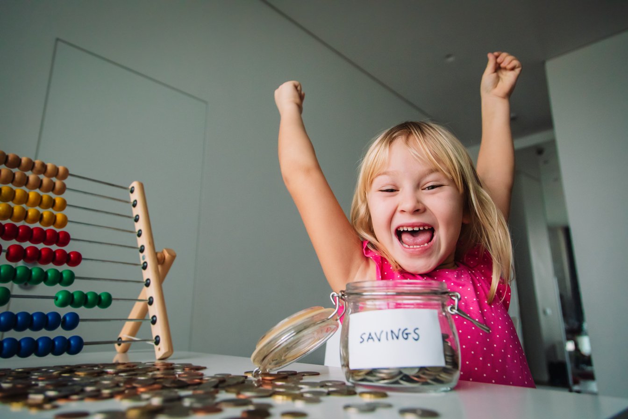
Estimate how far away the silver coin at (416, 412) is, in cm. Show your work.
Opposite edges: (399, 413), (439, 413)
True size ≈ 3.0 cm
Apparent size = 439 - 399 = 40 px
Focal length ≈ 400 px
Depth = focal length * true size / apparent size = 400 * 3.0 / 40 = 30.0 cm
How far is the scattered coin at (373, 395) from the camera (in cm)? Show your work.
Opposite edges: (358, 395), (388, 395)
True size ≈ 2.6 cm
Apparent size = 388 - 358 = 30 px
Depth = focal length * true size / apparent size = 400 * 2.6 / 30 = 34.7 cm
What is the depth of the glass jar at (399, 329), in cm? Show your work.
Opposite edges: (340, 340), (458, 340)
True size ≈ 11.6 cm
Apparent size = 458 - 340 = 118 px
Depth = focal length * true size / apparent size = 400 * 11.6 / 118 = 39.3 cm
